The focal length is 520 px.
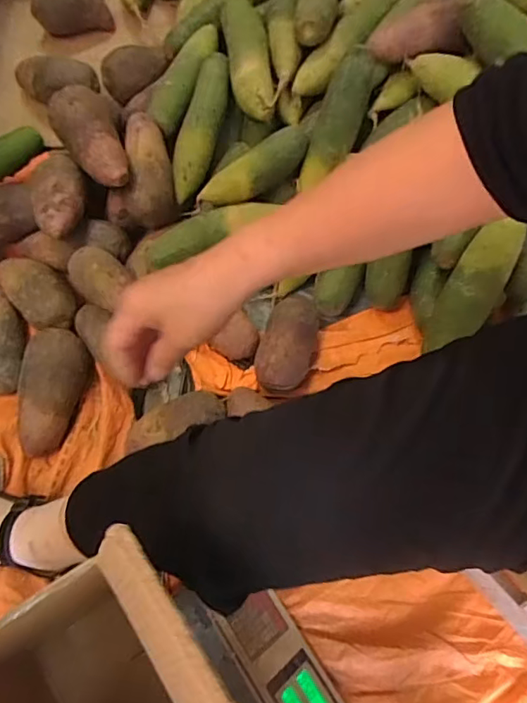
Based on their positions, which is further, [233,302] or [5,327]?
[5,327]

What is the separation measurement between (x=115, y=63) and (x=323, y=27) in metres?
0.328

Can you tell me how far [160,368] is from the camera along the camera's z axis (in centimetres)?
40.9

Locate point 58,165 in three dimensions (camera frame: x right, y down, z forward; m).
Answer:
(-0.270, -0.243, 0.699)

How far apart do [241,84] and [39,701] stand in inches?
30.83

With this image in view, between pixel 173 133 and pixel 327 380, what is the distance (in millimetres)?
422

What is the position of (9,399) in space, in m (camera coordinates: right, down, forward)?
(-0.347, 0.067, 0.703)

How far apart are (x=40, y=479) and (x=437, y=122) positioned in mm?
614

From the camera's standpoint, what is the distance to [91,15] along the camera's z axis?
0.943 metres

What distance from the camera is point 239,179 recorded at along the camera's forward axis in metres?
0.714

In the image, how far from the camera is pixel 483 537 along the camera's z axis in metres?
0.353

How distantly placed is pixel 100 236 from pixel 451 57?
0.508m

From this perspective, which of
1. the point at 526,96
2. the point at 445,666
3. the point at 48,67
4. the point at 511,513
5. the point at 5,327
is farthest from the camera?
the point at 48,67

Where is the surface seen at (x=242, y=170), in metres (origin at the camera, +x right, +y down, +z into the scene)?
(-0.028, -0.237, 0.710)

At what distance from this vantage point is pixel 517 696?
580 mm

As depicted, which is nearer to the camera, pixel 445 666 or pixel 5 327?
pixel 445 666

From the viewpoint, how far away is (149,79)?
2.832 ft

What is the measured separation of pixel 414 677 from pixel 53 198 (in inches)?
28.68

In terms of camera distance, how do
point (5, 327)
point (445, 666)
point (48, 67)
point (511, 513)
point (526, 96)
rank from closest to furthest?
1. point (526, 96)
2. point (511, 513)
3. point (445, 666)
4. point (5, 327)
5. point (48, 67)

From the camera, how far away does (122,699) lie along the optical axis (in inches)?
19.58

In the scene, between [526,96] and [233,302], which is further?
[233,302]

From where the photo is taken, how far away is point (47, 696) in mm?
467

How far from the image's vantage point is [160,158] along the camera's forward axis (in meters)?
0.743
